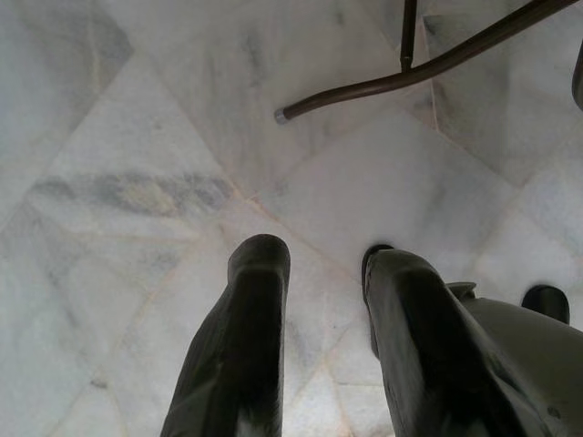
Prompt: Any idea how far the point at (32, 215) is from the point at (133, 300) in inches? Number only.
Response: 9.9

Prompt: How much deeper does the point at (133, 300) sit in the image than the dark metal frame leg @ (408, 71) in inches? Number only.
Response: 6.9

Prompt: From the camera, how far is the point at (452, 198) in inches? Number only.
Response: 24.5

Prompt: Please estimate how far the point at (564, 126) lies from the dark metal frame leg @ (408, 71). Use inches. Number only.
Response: 13.1

